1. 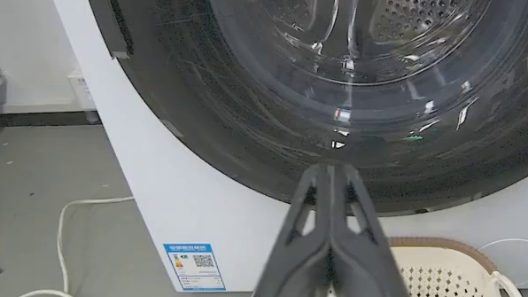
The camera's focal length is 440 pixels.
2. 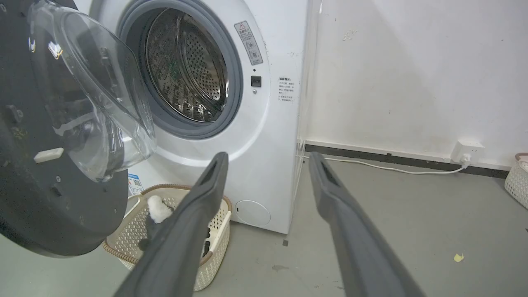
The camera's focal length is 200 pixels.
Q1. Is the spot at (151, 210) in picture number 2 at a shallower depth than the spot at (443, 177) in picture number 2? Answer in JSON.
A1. {"result": true}

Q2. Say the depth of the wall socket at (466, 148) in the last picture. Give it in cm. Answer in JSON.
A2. {"result_cm": 80.8}

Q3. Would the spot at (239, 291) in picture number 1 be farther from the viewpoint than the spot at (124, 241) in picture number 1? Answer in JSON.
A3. {"result": false}

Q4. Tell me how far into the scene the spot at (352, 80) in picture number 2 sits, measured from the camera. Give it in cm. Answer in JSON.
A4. {"result_cm": 83.7}

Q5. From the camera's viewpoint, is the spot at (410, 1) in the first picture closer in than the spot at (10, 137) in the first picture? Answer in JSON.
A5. {"result": true}

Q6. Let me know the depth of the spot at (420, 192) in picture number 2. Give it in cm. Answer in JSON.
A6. {"result_cm": 79.7}

